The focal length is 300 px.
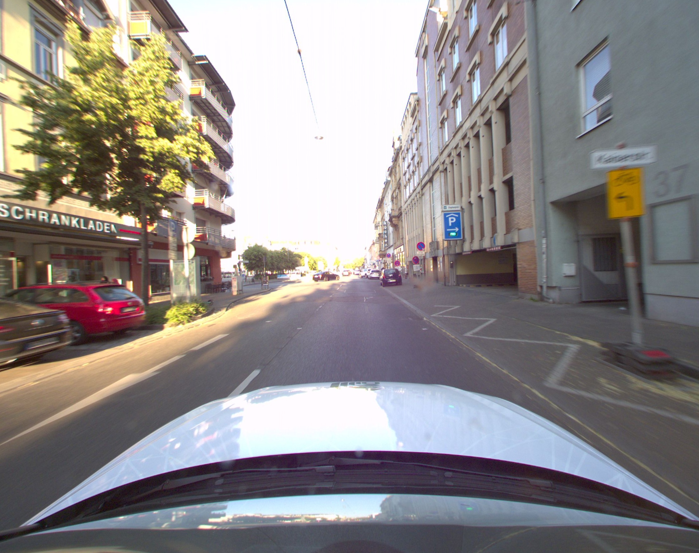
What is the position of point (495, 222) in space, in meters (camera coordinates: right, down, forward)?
(6.78, -2.52, 13.99)

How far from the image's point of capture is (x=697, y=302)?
18.2 feet

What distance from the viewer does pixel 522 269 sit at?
1157 centimetres

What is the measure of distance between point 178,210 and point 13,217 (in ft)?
38.2

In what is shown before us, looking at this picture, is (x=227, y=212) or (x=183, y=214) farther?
(x=227, y=212)

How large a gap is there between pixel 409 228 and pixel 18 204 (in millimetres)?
31225

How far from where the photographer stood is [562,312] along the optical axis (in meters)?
8.04

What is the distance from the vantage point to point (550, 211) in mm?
9496

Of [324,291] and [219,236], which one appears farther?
[219,236]

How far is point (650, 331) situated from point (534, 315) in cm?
273

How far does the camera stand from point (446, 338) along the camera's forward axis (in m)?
6.81

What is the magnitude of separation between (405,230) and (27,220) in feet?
110

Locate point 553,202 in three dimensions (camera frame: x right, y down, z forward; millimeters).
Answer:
(6418, -2307, 9436)

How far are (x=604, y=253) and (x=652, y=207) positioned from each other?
3.85 metres

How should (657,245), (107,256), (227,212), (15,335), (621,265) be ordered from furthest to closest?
(227,212)
(107,256)
(621,265)
(657,245)
(15,335)

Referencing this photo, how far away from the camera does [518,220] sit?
1166cm

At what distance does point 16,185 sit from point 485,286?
2209 centimetres

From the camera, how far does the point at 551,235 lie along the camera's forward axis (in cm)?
953

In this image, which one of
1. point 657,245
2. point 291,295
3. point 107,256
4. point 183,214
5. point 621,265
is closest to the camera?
point 657,245

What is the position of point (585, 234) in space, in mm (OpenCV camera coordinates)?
(7363, -1290, 9354)

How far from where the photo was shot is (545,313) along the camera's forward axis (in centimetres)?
827

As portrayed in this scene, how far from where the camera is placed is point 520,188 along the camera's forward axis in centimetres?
1135

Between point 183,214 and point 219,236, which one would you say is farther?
point 219,236
